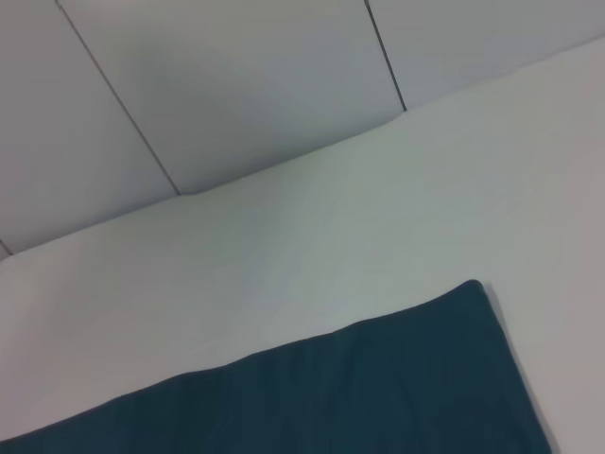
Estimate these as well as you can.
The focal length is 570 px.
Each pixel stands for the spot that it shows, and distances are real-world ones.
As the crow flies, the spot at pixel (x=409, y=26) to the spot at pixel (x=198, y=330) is 458 mm.
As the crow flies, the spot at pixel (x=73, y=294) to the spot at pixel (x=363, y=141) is 469 mm.
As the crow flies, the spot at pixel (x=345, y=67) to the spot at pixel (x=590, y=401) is 552 mm.
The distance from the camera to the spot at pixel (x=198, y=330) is 605 mm.
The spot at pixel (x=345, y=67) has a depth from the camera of 781 mm.
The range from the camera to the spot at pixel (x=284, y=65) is 795 mm.
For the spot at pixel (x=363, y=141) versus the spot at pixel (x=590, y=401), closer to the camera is the spot at pixel (x=590, y=401).
